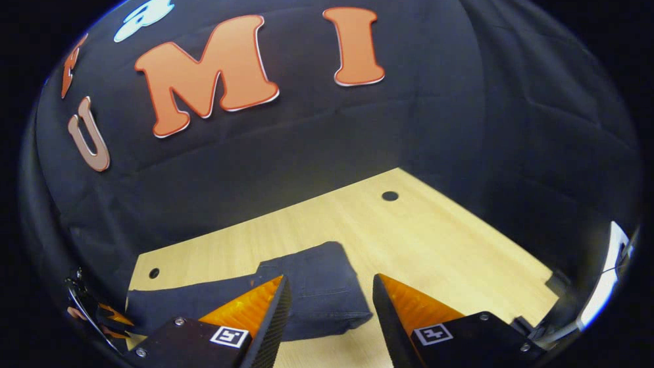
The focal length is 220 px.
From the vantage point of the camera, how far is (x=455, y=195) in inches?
35.98

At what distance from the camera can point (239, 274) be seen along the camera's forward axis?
45.2 centimetres

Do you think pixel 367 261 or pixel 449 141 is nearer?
pixel 367 261

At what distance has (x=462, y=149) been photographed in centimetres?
82.3

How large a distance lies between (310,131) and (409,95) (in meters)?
0.38

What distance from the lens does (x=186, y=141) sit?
0.45 meters

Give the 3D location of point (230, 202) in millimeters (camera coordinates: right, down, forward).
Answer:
(-302, 63, 611)

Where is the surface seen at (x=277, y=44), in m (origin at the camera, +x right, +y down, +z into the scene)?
(-0.117, -0.383, 0.395)

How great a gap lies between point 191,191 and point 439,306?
25.75 inches

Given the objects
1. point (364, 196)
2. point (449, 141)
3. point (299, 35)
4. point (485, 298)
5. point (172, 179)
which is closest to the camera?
point (485, 298)

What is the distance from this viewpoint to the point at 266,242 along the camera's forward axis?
554 mm

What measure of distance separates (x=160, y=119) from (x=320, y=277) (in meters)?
0.58

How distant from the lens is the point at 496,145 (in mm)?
699

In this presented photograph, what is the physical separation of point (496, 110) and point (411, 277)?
862mm

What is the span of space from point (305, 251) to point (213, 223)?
361 mm

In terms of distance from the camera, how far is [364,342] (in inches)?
10.29

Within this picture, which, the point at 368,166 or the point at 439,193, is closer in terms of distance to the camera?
the point at 439,193

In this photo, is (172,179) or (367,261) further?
(172,179)

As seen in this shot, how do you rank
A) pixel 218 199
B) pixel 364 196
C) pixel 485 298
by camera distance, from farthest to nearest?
pixel 364 196 → pixel 218 199 → pixel 485 298

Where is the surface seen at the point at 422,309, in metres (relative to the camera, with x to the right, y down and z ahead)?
(0.050, 0.074, 0.084)

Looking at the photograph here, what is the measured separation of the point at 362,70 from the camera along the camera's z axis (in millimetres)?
520

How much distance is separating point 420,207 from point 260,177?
0.49 metres

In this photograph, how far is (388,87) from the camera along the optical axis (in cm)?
58.3
